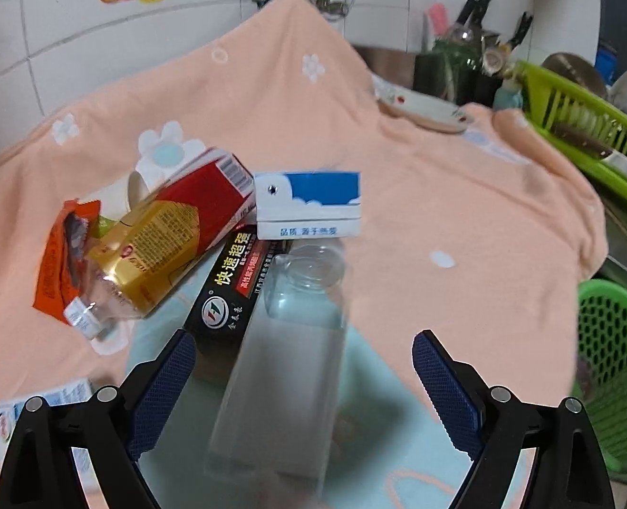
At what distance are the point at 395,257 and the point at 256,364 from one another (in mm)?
140

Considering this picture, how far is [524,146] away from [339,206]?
18.50 inches

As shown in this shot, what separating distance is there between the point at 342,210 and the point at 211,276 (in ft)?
0.329

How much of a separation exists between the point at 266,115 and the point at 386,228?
24.6 cm

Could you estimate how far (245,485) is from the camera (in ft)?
0.394

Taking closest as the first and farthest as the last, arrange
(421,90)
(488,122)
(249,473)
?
(249,473) < (488,122) < (421,90)

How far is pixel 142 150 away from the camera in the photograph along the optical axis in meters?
0.298

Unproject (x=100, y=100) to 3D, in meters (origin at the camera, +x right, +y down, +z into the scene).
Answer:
(-0.243, -0.177, 0.234)

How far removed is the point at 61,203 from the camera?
22.7cm

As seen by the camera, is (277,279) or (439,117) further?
(439,117)

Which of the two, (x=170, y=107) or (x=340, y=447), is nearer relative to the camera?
(x=340, y=447)

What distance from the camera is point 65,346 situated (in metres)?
0.166

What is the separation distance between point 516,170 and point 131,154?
1.755ft

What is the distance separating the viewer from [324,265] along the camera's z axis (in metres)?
0.196

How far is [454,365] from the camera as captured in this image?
8.3 centimetres

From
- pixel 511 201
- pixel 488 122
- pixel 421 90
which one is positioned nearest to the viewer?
pixel 511 201

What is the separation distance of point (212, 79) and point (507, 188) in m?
0.414

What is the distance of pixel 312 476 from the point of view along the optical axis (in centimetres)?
12.6

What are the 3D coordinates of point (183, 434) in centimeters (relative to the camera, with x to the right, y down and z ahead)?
(-7.6, 10.8, 13.8)

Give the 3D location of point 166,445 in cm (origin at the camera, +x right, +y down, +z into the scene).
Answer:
(-8.6, 11.4, 13.1)

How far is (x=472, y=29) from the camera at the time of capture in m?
0.520

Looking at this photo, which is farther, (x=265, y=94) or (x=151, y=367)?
(x=265, y=94)

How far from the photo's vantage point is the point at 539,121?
378 millimetres
